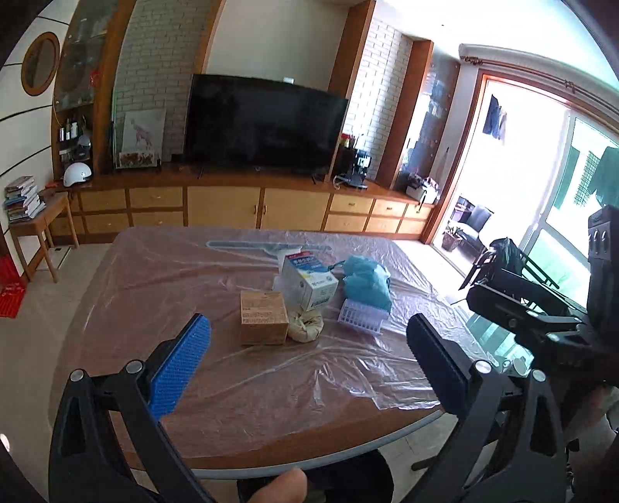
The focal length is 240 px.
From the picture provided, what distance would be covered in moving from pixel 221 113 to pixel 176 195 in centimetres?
66.1

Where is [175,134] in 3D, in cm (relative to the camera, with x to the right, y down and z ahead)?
(-112.9, -100.0, 161.1)

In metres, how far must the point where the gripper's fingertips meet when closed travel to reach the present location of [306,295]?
0.172

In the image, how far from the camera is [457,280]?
2.091 m

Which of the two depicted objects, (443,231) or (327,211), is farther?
(443,231)

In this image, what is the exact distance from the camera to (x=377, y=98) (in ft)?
6.489

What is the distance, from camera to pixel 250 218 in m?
1.779

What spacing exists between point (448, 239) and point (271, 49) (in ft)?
9.342

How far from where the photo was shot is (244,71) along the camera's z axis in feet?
4.836

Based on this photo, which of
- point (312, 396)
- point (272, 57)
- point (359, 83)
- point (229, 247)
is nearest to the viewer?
point (312, 396)

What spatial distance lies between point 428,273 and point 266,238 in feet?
6.552

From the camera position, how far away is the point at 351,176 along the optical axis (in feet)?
6.703

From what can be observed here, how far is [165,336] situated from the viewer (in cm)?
24.8

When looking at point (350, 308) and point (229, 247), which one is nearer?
point (350, 308)

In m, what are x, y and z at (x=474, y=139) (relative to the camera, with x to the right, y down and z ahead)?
(1.842, -1.237, 1.922)

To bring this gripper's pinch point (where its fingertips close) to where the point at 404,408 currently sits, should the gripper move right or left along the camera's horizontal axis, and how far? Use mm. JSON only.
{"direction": "right", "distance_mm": 125}

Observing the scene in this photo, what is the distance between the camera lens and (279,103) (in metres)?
1.478

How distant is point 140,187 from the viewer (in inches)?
51.60

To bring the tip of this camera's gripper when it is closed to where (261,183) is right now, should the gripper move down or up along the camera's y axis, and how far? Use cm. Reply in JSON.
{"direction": "up", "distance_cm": 53.9}

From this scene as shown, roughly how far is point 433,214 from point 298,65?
2.119 meters

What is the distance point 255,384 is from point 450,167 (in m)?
2.743

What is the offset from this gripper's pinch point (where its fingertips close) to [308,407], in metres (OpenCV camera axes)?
(0.000, 0.141, 0.096)

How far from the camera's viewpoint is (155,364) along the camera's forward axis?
6.3cm

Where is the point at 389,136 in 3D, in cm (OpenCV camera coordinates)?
(89.9, -127.4, 228.1)

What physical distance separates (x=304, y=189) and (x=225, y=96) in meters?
0.932

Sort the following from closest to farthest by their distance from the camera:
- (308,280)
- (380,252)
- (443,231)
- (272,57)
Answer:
(308,280)
(380,252)
(272,57)
(443,231)

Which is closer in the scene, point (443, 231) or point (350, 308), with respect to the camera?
point (350, 308)
